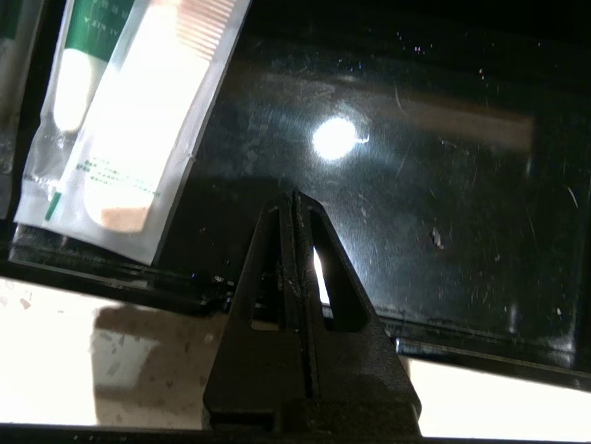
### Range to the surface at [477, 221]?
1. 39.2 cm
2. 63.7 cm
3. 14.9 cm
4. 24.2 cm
3. 14.9 cm

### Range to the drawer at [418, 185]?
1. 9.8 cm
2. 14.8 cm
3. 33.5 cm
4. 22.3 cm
2. 14.8 cm

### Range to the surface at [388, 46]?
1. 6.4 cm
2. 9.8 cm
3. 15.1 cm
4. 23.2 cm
3. 15.1 cm

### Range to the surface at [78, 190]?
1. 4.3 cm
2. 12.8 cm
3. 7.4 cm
2. 12.8 cm

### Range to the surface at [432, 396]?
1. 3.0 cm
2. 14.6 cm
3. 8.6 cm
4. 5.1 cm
2. 14.6 cm

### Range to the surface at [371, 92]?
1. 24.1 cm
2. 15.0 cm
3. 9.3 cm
2. 15.0 cm

